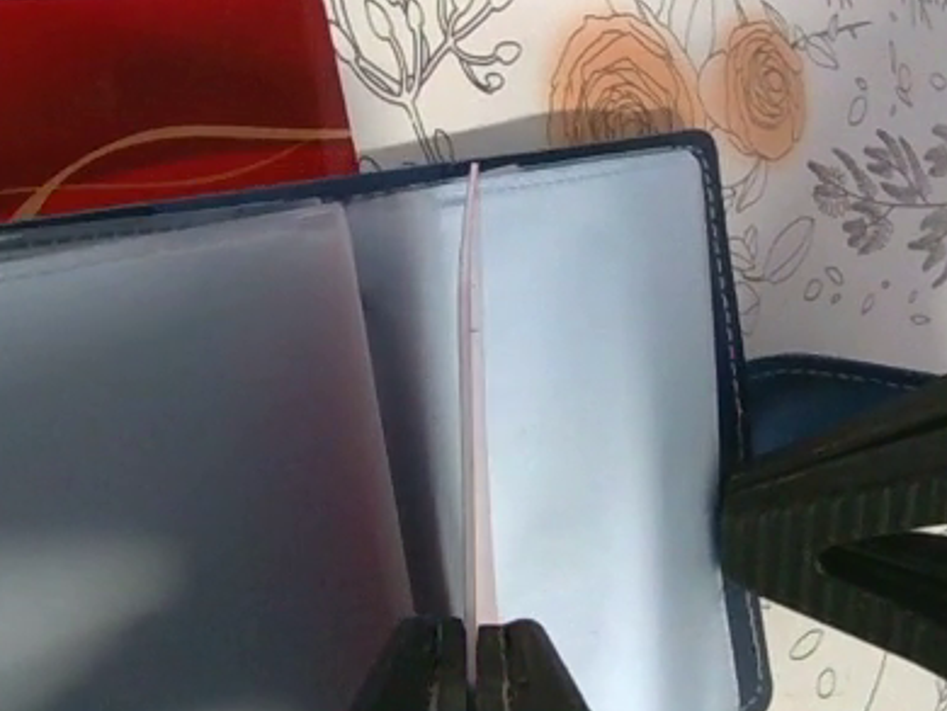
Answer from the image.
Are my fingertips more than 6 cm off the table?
no

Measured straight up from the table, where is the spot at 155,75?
0.0 cm

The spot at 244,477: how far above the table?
1.9 cm

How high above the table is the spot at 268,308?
1.8 cm

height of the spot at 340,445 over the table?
1.8 cm

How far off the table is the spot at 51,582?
1.9 cm

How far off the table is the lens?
11.1 cm

